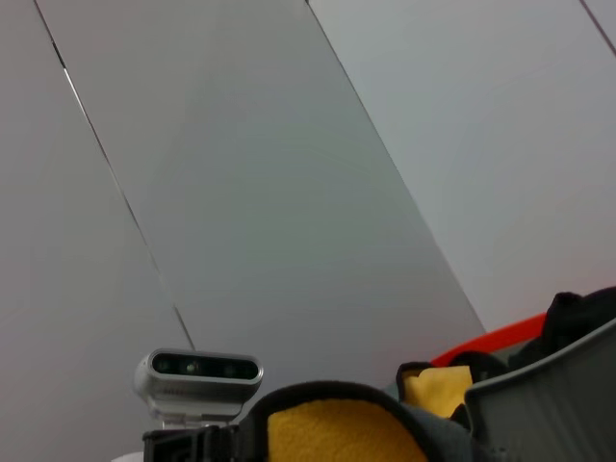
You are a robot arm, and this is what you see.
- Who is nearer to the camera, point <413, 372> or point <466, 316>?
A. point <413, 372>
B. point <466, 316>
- A.
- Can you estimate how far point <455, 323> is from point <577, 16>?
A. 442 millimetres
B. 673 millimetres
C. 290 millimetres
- A.
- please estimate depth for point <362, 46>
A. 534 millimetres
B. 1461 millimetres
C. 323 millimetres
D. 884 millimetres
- D.
